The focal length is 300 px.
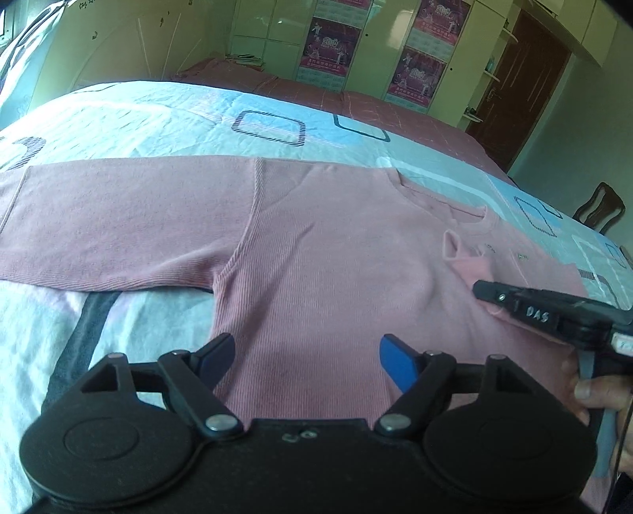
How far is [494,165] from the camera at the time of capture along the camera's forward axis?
136.6cm

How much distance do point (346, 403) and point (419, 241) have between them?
195mm

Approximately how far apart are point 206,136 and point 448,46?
2435 mm

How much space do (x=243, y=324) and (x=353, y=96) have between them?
5.667ft

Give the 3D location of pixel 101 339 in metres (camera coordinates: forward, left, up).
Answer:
(0.146, 0.130, -0.044)

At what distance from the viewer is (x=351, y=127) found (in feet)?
1.577

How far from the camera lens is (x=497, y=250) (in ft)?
1.107

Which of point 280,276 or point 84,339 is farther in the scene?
point 280,276

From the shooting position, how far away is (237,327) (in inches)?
6.99

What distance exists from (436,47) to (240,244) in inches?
99.23

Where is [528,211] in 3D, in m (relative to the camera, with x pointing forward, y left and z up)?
(0.496, -0.469, 0.121)

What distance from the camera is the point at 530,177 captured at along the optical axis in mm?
2576

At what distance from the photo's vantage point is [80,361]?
131 mm

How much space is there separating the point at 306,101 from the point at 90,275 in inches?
59.23

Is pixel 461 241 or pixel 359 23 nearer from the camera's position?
pixel 461 241

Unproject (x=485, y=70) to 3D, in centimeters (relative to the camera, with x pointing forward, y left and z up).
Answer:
(189.1, -162.1, 182.9)

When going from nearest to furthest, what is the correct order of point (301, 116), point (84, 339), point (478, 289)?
1. point (84, 339)
2. point (478, 289)
3. point (301, 116)

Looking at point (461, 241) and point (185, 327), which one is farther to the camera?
point (461, 241)

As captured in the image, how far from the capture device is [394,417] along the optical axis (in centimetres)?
6.1

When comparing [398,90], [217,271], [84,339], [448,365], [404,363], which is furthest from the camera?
[398,90]

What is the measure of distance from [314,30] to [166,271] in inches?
93.73

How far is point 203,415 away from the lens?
0.060m

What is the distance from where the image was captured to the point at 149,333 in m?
0.161
